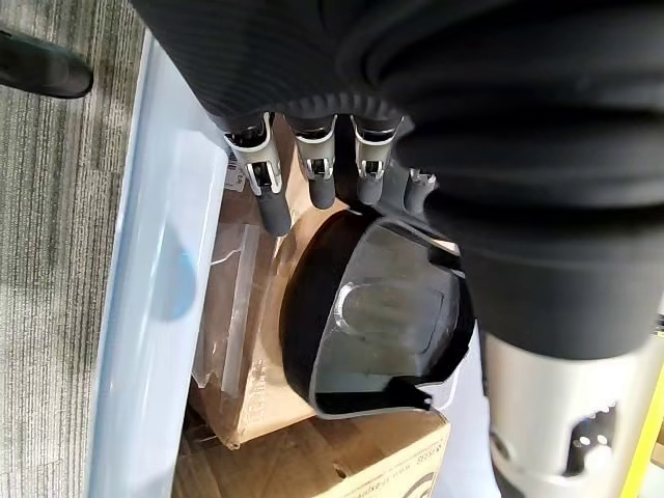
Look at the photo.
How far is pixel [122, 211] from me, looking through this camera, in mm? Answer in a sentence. Along the camera's viewing axis, pixel [122, 211] is 101 mm out.
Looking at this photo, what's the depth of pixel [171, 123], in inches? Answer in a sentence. Pixel [171, 123] is at a depth of 3.8 in.
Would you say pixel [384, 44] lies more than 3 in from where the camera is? No.
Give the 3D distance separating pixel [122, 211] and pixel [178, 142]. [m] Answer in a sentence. Taking depth into account, pixel [122, 211] and pixel [178, 142] are 0.027 m apart.
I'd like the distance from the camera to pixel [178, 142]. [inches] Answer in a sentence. Looking through the camera, pixel [178, 142] is about 3.9 in away.
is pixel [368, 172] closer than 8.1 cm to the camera No.
